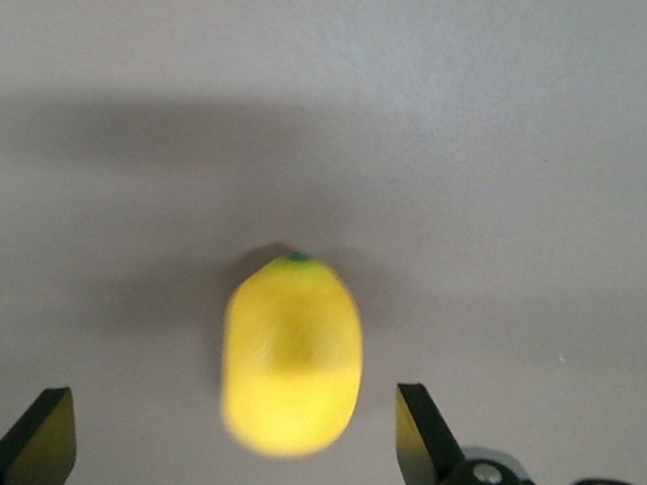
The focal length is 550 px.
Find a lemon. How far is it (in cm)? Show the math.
Position in the image: (294, 353)
Endpoints: (292, 256), (292, 457)
Size in pixels = 457 − 256 = 201 px
True size ≈ 8.0 cm
Depth = focal length × true size / size in pixels = 550 × 8.0 / 201 = 21.9 cm
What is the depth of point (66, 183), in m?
0.248
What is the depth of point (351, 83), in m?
0.238
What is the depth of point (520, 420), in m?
0.267
